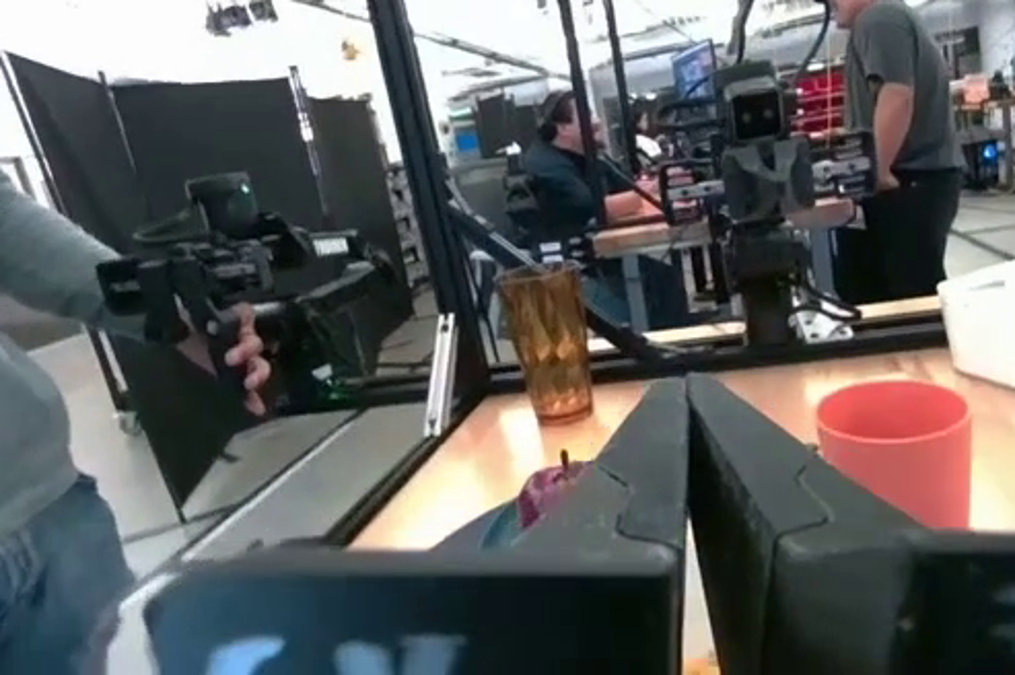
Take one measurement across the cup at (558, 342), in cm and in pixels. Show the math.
Physical span ≈ 7.1 cm
Edges: (516, 347), (585, 339)
Span in pixels = √((585 − 516)² + (347 − 339)²) = 69 px
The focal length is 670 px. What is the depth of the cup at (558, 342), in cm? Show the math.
Distance from the camera = focal length × physical span ÷ span in pixels = 670 × 7.1 ÷ 69 = 68.9 cm
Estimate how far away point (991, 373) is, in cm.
59.8
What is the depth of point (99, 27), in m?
3.367
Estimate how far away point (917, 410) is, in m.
0.382
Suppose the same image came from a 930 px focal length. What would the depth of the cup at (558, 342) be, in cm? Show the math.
Distance from the camera = focal length × physical span ÷ span in pixels = 930 × 7.1 ÷ 69 = 95.7 cm
